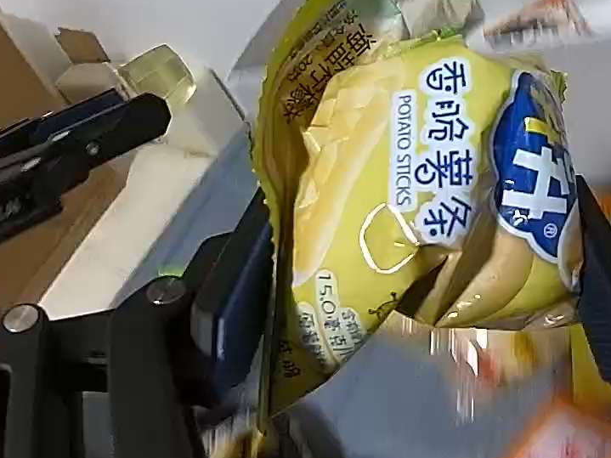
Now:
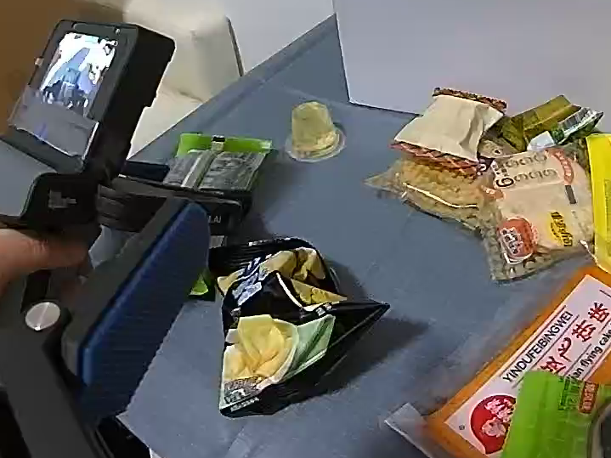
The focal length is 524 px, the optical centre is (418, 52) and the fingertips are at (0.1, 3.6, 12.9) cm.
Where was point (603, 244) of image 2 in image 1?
[582, 355]
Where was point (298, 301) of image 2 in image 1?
out of view
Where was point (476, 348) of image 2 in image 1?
out of view
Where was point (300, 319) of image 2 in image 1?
out of view
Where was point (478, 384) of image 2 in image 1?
out of view
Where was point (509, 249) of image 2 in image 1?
[470, 382]
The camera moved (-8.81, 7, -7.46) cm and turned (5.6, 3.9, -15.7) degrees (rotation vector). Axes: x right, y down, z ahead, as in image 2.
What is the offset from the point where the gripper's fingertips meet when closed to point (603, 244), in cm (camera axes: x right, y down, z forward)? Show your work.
In image 1: (582, 355)
Lens distortion: too large to triangulate
Depth by eye ≈ 28.0 cm
Right of the camera ≈ 10.9 cm
Down from the camera ≈ 11.3 cm
Offset = (right, down, depth) − fingertips = (10.9, 11.3, 28.0) − (0.1, 3.6, 12.9) = (10.8, 7.7, 15.1) cm
Would closing now pinch that exact spot? no
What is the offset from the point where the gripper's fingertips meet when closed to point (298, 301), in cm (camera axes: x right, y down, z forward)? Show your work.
In image 1: out of view, so can't triangulate
Depth by eye ≈ 20.7 cm
Right of the camera ≈ -5.3 cm
Down from the camera ≈ 10.9 cm
Offset = (right, down, depth) − fingertips = (-5.3, 10.9, 20.7) − (0.1, 3.6, 12.9) = (-5.4, 7.3, 7.8) cm
Would closing now pinch that exact spot? no
